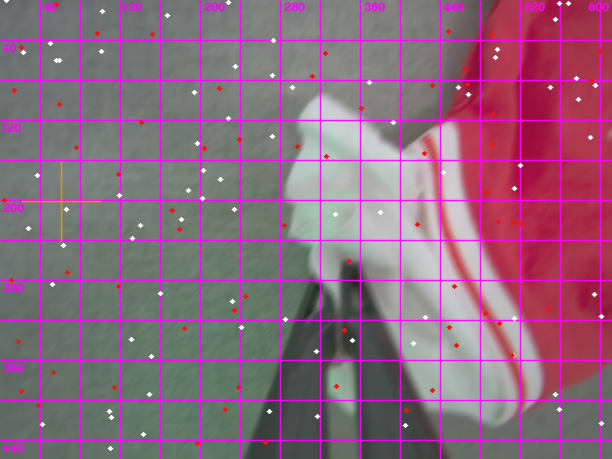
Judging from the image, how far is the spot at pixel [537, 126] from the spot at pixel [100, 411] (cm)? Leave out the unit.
17.8

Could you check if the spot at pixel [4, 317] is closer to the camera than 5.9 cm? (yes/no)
no

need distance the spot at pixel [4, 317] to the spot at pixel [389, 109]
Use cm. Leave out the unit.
13.6

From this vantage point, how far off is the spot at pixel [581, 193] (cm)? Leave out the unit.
10.5

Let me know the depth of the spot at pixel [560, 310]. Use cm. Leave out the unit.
10.4

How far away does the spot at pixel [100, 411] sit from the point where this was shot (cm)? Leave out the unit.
10.6

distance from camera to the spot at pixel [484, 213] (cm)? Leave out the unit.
9.5

